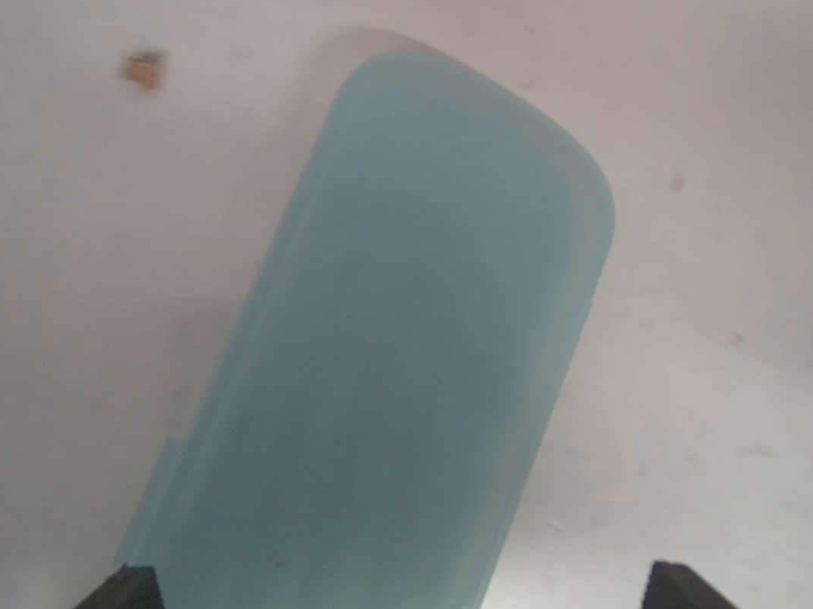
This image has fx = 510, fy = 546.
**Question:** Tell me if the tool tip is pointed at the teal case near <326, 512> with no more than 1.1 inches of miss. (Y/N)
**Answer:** Y

